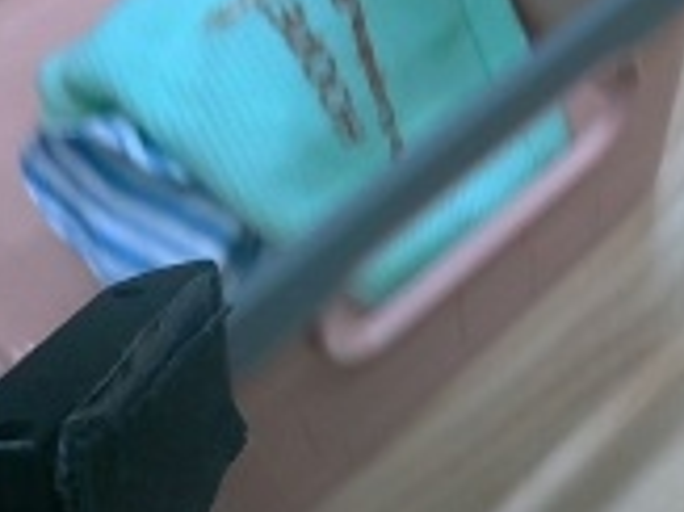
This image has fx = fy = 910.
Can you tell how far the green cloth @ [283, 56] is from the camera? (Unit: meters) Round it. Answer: about 0.24 m
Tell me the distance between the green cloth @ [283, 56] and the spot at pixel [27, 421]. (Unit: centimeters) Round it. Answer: about 17 cm
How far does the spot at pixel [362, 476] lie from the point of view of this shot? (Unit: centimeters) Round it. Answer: about 22 cm
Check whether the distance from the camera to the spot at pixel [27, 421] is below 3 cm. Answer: no
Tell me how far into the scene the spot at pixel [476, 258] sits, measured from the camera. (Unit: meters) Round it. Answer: about 0.20 m
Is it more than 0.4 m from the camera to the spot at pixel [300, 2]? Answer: no
